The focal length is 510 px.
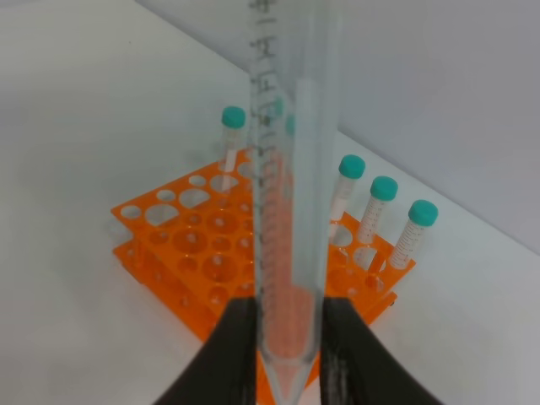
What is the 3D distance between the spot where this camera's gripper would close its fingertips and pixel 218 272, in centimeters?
29.8

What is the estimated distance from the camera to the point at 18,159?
1.726 ft

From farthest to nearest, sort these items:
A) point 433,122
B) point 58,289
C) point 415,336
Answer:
point 433,122 > point 415,336 > point 58,289

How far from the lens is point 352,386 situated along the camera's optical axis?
0.269ft

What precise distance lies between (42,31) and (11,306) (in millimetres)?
463

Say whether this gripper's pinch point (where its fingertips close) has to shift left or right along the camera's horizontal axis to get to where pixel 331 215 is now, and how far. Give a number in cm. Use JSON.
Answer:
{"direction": "right", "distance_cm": 5.2}

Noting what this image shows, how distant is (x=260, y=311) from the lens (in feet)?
0.362

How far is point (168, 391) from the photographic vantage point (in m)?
0.080

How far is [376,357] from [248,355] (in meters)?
0.022

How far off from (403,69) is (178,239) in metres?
0.342

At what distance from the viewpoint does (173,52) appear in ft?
2.470

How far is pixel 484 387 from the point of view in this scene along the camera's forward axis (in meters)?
0.436

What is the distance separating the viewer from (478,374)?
0.445 meters

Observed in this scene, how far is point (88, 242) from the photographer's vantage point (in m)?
0.467

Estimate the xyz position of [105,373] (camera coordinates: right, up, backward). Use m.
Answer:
(-0.123, -0.125, -0.381)

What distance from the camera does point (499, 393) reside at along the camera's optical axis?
1.425ft

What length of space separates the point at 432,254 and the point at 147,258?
0.298m

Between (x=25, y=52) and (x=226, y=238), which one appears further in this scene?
(x=25, y=52)

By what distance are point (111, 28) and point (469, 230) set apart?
1.880 ft

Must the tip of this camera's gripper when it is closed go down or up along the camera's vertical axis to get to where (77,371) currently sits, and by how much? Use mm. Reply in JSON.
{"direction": "down", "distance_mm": 93}

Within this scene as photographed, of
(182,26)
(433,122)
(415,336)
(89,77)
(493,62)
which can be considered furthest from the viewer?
(182,26)

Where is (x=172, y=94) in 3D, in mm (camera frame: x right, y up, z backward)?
(-130, 143, -673)

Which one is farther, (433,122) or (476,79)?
(433,122)

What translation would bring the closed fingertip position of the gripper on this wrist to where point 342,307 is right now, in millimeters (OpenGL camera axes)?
(13, 8, 10)

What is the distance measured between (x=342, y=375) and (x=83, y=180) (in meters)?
0.484

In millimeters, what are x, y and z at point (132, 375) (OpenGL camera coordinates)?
(-104, -127, -384)

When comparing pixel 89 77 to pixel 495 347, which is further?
pixel 89 77
